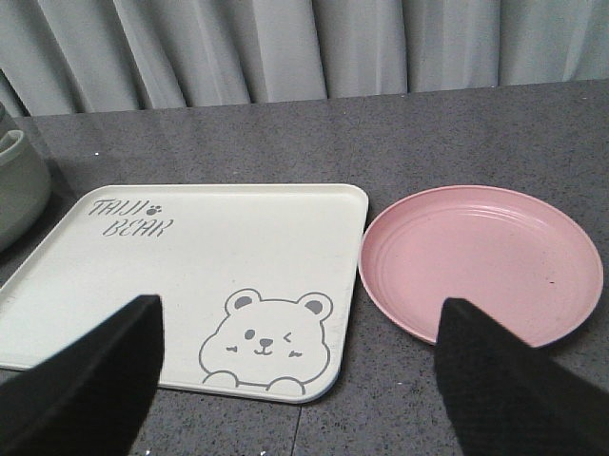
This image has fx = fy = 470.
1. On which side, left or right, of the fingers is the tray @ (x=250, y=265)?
It's left for the tray @ (x=250, y=265).
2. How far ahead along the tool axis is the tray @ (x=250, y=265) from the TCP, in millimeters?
334 mm along the approach axis.
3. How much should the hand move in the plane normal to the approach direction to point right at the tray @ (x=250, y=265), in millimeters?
It's 51 mm to the left and 154 mm down.
